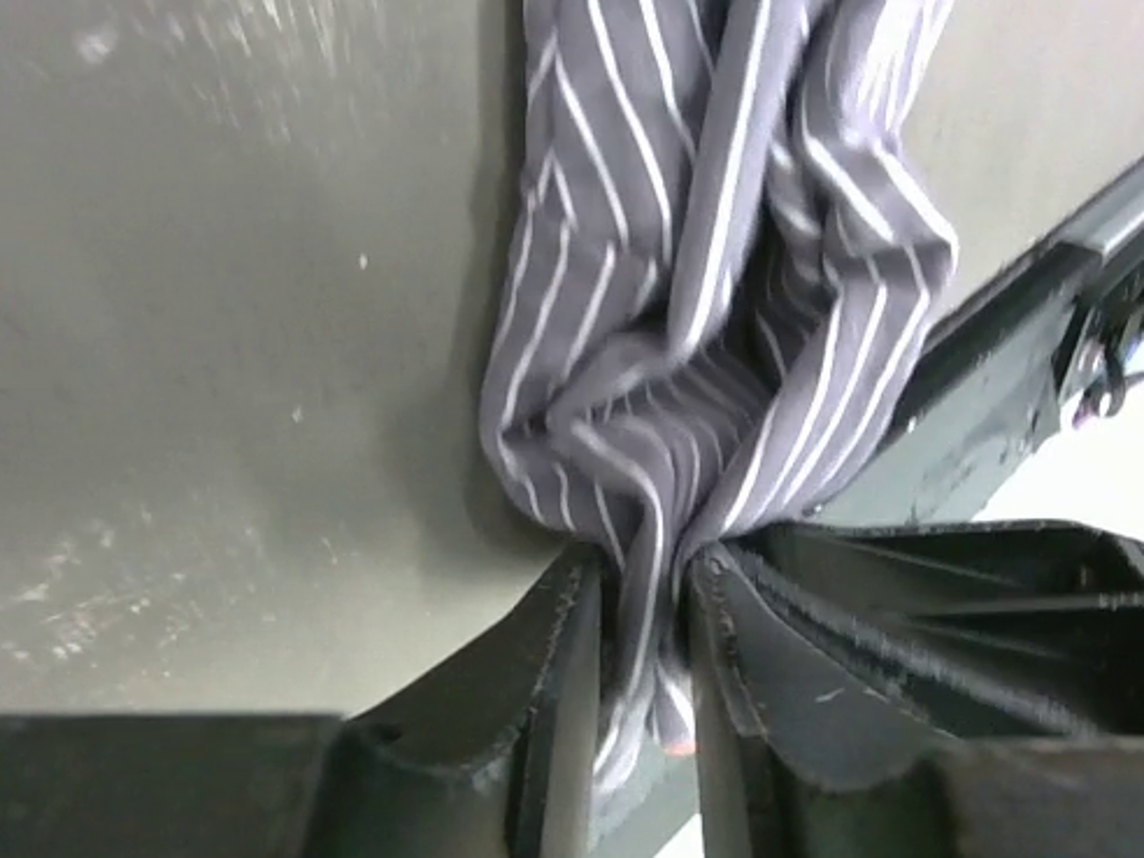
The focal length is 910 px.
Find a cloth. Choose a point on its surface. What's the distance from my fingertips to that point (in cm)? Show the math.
Where the fingertips would meet: pixel (643, 562), depth ~ 14.9 cm
Cloth: pixel (735, 256), depth ~ 13.2 cm
Ahead = object depth - fingertip depth = 13.2 - 14.9 = -1.7 cm
Right of the fingertips ~ 1.3 cm
Down from the fingertips ~ -4.7 cm
Distance = sqrt(ahead**2 + right**2 + down**2) = sqrt((-1.7)**2 + 1.3**2 + (-4.7)**2) = 5.2 cm
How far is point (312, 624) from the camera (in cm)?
14.8
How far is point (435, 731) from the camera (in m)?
0.075
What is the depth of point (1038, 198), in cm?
30.1
